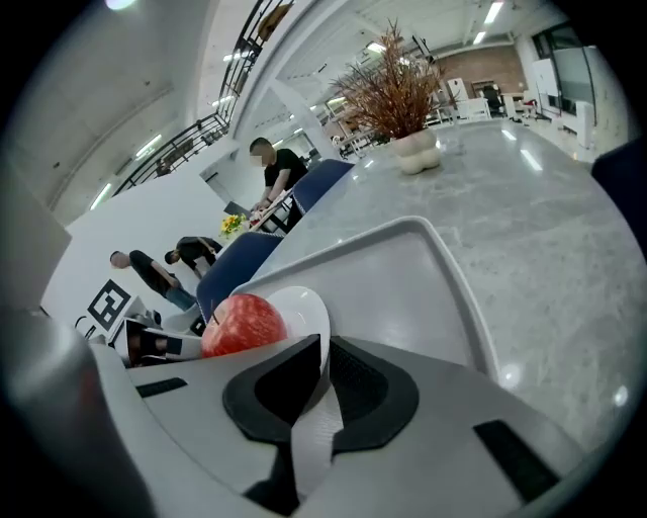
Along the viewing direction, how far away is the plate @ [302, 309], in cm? 16.0 cm
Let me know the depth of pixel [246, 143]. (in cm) 352.3 cm
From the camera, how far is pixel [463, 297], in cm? 8.2 cm
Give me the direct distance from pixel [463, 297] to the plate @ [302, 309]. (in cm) 14.4 cm
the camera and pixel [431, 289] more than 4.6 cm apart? yep
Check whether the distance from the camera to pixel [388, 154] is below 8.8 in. nope
